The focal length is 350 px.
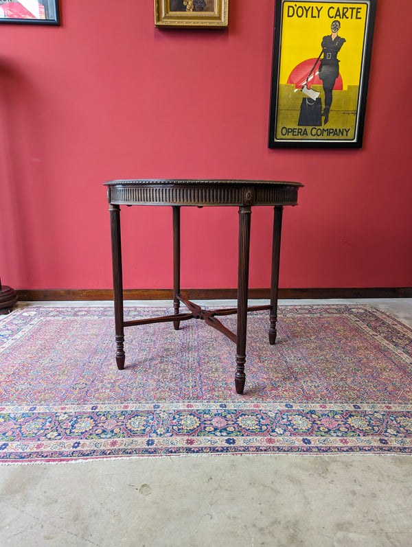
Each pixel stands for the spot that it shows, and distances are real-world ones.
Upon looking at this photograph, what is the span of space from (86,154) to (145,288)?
1.27 metres

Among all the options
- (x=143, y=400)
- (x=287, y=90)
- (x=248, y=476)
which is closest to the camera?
(x=248, y=476)

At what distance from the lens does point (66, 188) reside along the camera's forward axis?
10.1ft

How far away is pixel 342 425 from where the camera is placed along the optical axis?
59.4 inches

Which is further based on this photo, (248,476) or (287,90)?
(287,90)

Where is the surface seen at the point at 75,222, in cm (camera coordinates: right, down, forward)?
(-116, -45, 313)

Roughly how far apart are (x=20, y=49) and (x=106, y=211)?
1.44 metres

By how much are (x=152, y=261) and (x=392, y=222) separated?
2243mm

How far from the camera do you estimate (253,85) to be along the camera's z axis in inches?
117

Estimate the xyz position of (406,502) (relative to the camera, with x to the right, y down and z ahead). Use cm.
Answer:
(65, 74, 114)

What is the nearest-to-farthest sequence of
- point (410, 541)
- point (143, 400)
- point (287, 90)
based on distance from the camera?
1. point (410, 541)
2. point (143, 400)
3. point (287, 90)

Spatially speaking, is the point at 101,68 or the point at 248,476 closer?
the point at 248,476

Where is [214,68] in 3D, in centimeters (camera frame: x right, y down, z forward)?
(7, -170, 292)

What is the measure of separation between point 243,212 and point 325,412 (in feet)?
3.22

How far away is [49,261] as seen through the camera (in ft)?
10.4

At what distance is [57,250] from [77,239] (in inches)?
8.3

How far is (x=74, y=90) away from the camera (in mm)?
2924

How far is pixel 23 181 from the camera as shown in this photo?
10.0 ft

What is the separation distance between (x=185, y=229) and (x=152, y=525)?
7.91 ft

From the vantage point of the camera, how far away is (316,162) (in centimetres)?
312

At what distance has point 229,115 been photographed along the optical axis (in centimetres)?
300

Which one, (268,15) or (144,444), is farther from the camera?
(268,15)

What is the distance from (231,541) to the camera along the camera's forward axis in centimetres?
100
